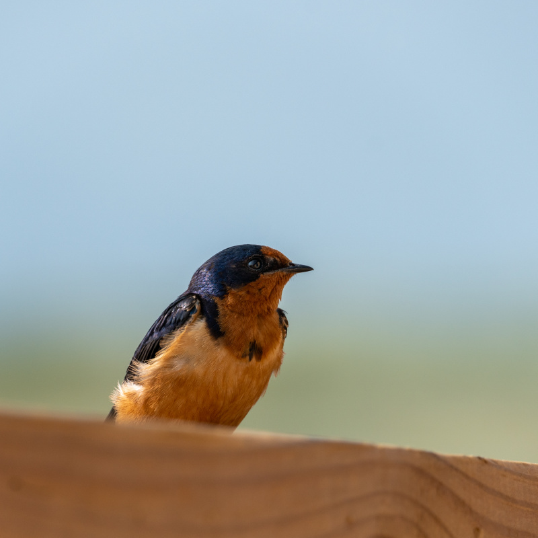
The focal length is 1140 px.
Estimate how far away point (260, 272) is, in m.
0.355
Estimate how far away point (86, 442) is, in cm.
19.2
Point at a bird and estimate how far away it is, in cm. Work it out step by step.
Pixel: (212, 343)
Endpoints: (145, 420), (284, 257)
Size in pixels = sqrt((284 - 145)**2 + (420 - 257)**2) = 214 px
True size ~ 6.5 cm
Depth = focal length * true size / size in pixels = 1140 * 6.5 / 214 = 34.6 cm
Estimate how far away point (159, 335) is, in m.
0.353
